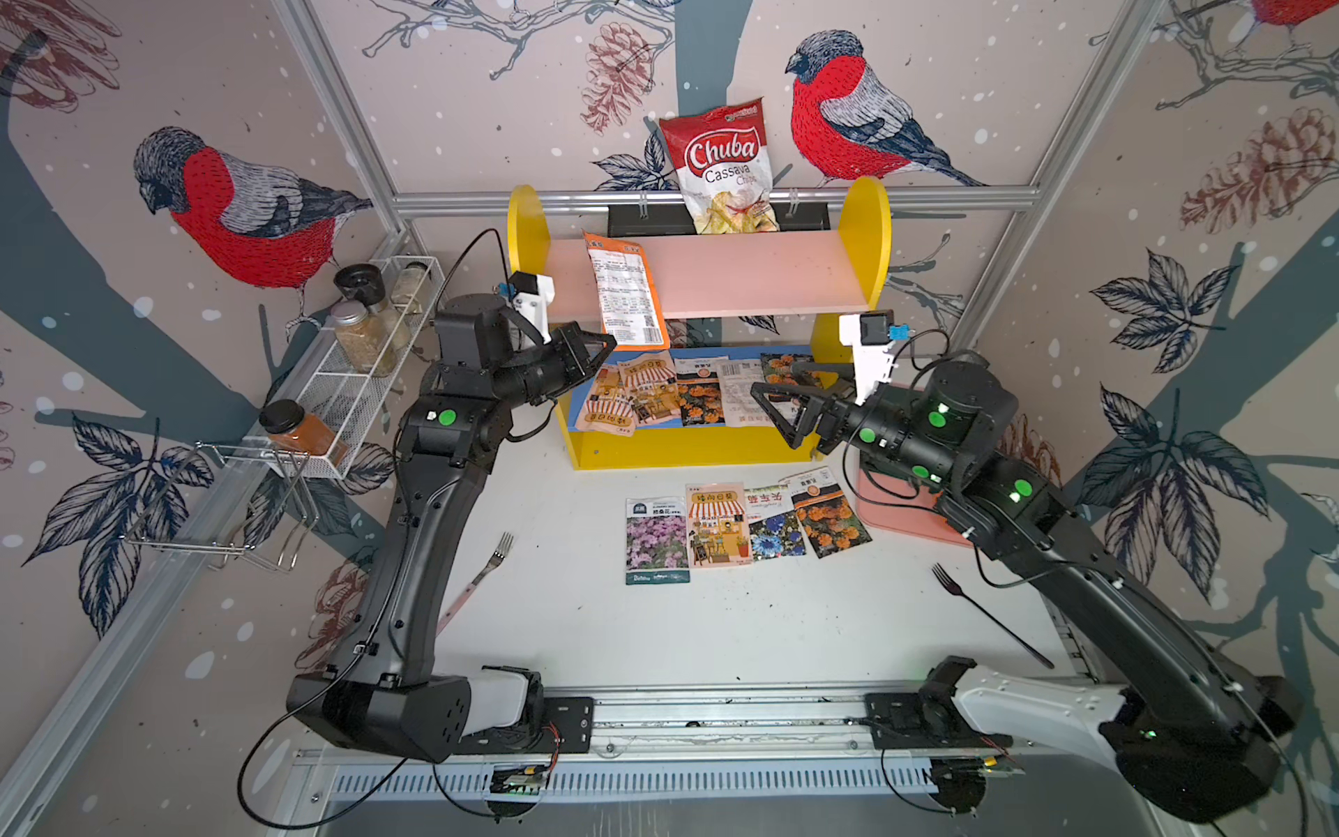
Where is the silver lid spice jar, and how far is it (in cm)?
(361, 340), 72.8 cm
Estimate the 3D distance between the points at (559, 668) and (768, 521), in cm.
43.6
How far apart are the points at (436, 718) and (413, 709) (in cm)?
4.3
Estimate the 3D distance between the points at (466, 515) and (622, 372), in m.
0.58
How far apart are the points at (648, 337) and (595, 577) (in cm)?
46.9
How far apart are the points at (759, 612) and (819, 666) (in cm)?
12.2
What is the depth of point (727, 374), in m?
1.00
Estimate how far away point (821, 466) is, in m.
1.04
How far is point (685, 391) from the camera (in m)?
0.98
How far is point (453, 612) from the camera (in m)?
0.86
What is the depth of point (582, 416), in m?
0.94
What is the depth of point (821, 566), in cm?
90.9
